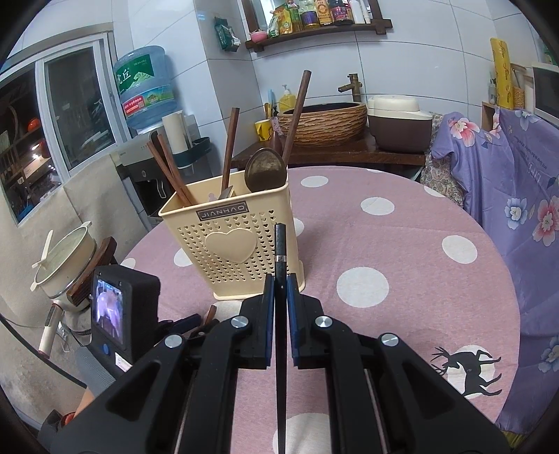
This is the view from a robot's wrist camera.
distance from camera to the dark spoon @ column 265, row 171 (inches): 7.2
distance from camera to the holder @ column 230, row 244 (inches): 8.8
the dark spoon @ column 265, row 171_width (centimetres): 3.6
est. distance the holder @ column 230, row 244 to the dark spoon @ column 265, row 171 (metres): 0.088
